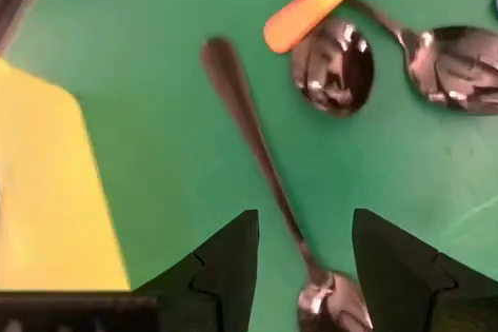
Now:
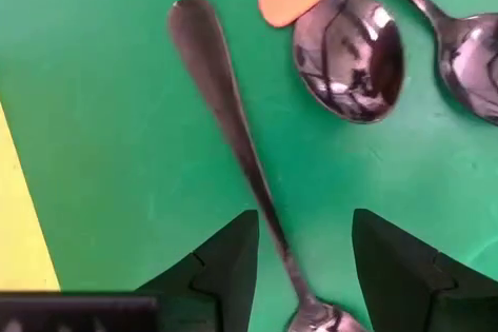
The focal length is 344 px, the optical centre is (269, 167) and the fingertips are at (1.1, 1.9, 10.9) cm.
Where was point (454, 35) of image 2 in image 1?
[415, 44]
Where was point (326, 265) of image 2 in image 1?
[332, 238]
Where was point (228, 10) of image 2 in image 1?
[243, 43]
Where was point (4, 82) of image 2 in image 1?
[89, 111]
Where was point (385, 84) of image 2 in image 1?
[356, 83]
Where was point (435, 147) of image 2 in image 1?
[412, 136]
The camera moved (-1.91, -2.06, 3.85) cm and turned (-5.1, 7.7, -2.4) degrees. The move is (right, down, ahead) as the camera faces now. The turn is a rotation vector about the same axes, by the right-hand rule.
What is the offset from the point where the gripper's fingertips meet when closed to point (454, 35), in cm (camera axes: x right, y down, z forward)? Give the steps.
Same point in image 1: (415, 44)
Lens distortion: small
With the camera's turn undone = (415, 44) rotated by (5.1, -7.7, 2.4) degrees = (373, 20)
Parallax in x = 373 − 454 = -81 px
Pixels from centre = 373 − 269 = 104 px
Depth = (focal length × move right − pixels from centre × move ahead) ÷ parallax = (344 × (-1.91) − 104 × 3.85) ÷ (-81) = (-657.04 − 400.4) ÷ (-81) = -1057.44 ÷ (-81) = 13.1 cm
Right of the camera = (x − centre x) × depth ÷ focal length = (454 − 269) × 13.1 ÷ 344 = 7.0 cm
Down from the camera = (y − centre y) × depth ÷ focal length = (35 − 167) × 13.1 ÷ 344 = -5.0 cm
From the fingertips = (right, down, depth) − fingertips = (7.0, -5.0, 13.1) − (1.1, 1.9, 10.9) = (5.9, -6.9, 2.2) cm
Between the fingers? no
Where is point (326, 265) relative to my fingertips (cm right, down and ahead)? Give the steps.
Same point in image 1: (332, 238)
Lens distortion: small
With the camera's turn undone = (332, 238) rotated by (5.1, -7.7, 2.4) degrees = (282, 207)
Parallax in y = 207 − 265 = -58 px
Pixels from centre = 207 − 167 = 40 px
Depth = (focal length × move down − pixels from centre × move ahead) ÷ parallax = (344 × (-2.06) − 40 × 3.85) ÷ (-58) = (-708.64 − 154) ÷ (-58) = -862.64 ÷ (-58) = 14.9 cm
Right of the camera = (x − centre x) × depth ÷ focal length = (326 − 269) × 14.9 ÷ 344 = 2.5 cm
Down from the camera = (y − centre y) × depth ÷ focal length = (265 − 167) × 14.9 ÷ 344 = 4.2 cm
From the fingertips = (right, down, depth) − fingertips = (2.5, 4.2, 14.9) − (1.1, 1.9, 10.9) = (1.4, 2.3, 4.0) cm
Between the fingers? no
